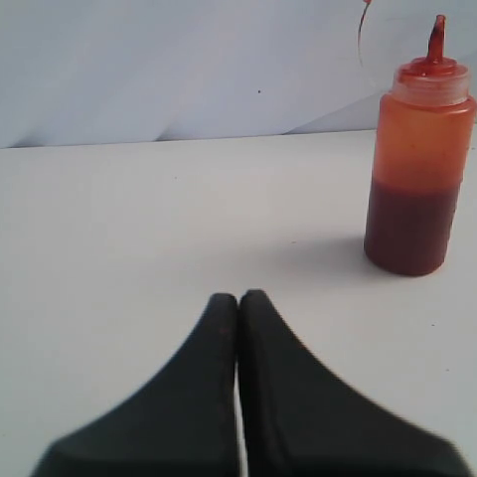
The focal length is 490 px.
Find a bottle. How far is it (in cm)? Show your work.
Pixel: (427, 109)
Edge pixels: (393, 273), (445, 28)
Apparent size = sqrt((445 - 393)^2 + (273 - 28)^2) = 250 px
True size: about 20.2 cm
Depth = focal length * true size / apparent size = 490 * 20.2 / 250 = 39.6 cm
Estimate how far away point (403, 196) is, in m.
0.40
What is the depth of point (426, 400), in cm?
32.2
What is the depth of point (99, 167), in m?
0.65
